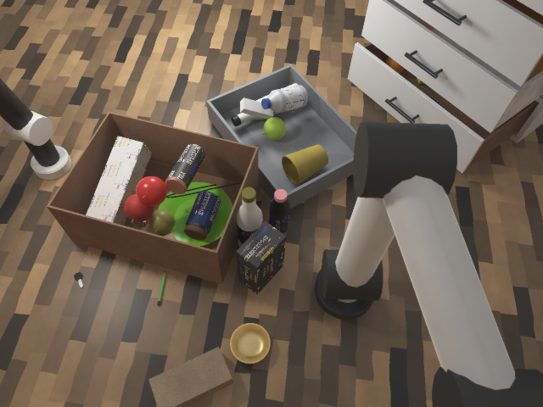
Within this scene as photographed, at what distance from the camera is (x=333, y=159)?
4.321 feet

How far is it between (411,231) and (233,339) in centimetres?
56.1

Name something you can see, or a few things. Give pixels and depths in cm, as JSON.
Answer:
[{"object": "bottle", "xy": [279, 211], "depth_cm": 109.3}, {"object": "block", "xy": [254, 108], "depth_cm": 129.4}, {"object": "cup", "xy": [304, 163], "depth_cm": 120.8}, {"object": "box", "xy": [192, 380], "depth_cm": 94.5}]

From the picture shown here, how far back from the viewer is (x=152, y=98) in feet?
4.705

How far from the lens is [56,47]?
5.095 feet

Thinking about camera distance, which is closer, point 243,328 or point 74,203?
point 243,328

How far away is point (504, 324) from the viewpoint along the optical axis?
3.514 feet

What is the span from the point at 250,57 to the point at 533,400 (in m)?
1.300

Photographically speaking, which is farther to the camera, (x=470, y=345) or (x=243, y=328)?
(x=243, y=328)

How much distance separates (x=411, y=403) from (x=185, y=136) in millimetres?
810

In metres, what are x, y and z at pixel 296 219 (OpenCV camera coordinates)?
(0.066, 0.042, 1.211)

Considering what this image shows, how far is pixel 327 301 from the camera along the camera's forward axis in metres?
1.055

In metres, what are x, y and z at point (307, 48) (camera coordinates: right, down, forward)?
(0.124, -0.534, 1.578)

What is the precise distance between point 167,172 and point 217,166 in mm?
153

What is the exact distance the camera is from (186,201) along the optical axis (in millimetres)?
1225

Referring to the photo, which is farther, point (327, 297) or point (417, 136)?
point (327, 297)

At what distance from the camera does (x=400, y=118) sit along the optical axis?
1.371 meters

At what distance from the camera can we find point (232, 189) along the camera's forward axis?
1.254m
